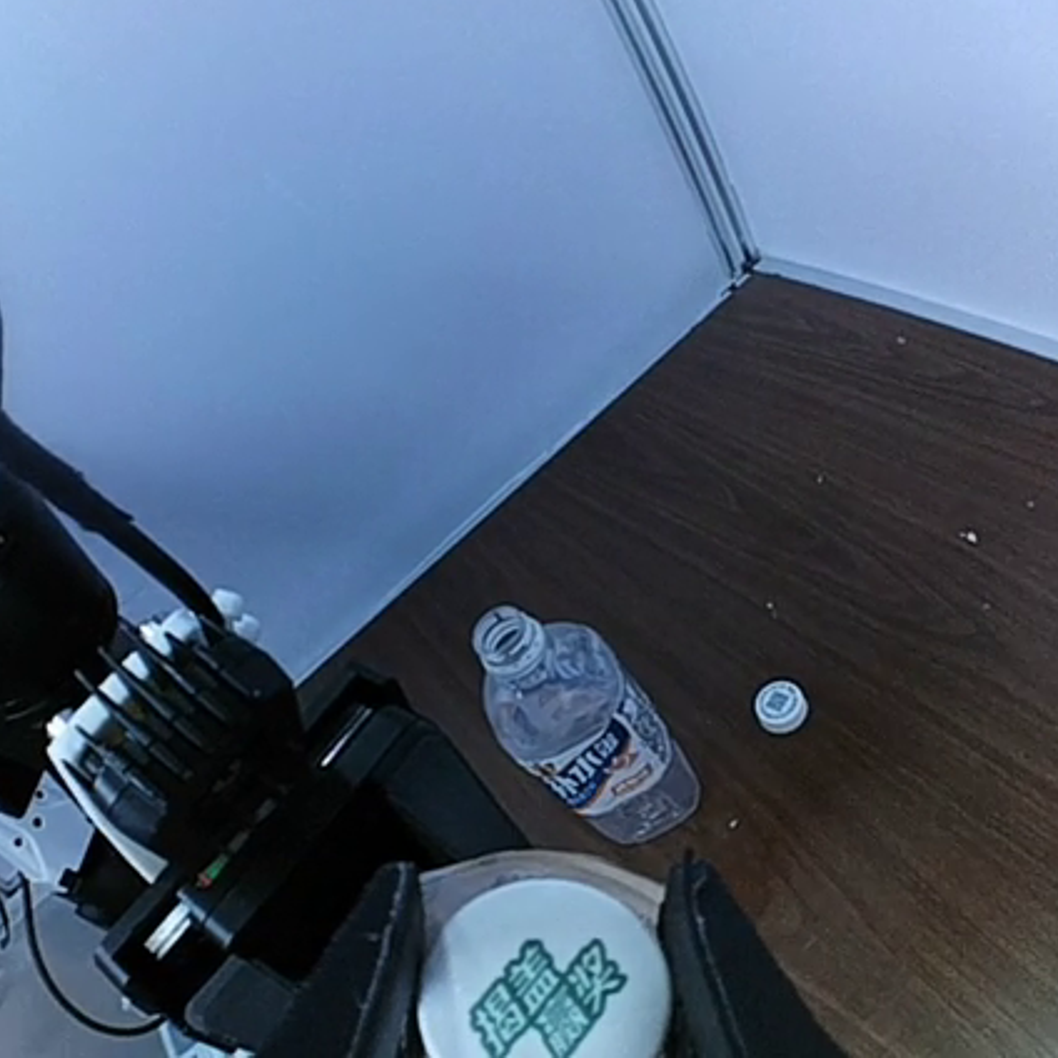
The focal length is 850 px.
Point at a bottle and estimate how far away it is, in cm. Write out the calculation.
Position in the image: (570, 714)
Edge pixels: (523, 765), (633, 679)
Apparent size = sqrt((633 - 523)^2 + (765 - 679)^2) = 140 px
Physical size ≈ 6.7 cm
Depth = focal length * physical size / apparent size = 850 * 6.7 / 140 = 40.7 cm
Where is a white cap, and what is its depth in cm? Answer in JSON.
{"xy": [547, 964], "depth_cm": 7.6}
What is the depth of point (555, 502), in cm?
70.8
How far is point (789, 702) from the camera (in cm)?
47.2
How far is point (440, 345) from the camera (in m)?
0.72
